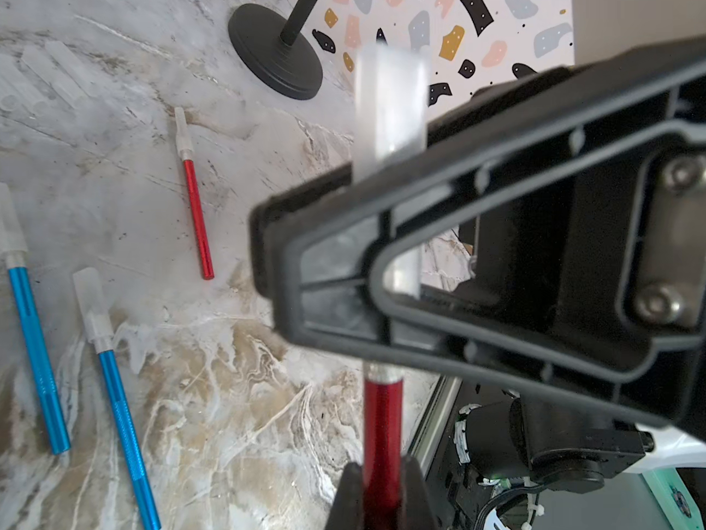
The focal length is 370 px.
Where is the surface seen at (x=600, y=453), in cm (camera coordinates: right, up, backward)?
(17.7, -12.6, -25.3)

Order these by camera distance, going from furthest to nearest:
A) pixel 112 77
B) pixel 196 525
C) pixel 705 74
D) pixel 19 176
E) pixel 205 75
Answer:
pixel 205 75
pixel 112 77
pixel 19 176
pixel 196 525
pixel 705 74

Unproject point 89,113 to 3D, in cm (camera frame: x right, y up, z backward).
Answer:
(-18.7, 10.1, -27.4)

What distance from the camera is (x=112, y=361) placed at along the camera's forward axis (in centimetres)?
21.2

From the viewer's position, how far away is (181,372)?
23.9 centimetres

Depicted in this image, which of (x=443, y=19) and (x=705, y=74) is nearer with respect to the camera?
(x=705, y=74)

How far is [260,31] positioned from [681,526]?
3.274ft

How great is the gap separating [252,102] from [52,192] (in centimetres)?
20.4

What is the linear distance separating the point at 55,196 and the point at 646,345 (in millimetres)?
299

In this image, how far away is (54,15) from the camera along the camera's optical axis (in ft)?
0.952

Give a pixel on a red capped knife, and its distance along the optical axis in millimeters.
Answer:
[191,193], 291 millimeters

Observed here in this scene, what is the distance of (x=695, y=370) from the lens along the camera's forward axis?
6.8 cm

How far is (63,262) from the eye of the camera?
22.6 centimetres

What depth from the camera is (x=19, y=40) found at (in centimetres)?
26.6

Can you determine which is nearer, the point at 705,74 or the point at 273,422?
the point at 705,74

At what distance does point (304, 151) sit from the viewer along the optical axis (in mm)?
405

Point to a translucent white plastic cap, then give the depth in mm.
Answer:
(388, 102), 59 mm

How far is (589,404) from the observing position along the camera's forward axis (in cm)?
6.8

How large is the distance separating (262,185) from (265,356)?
0.494ft
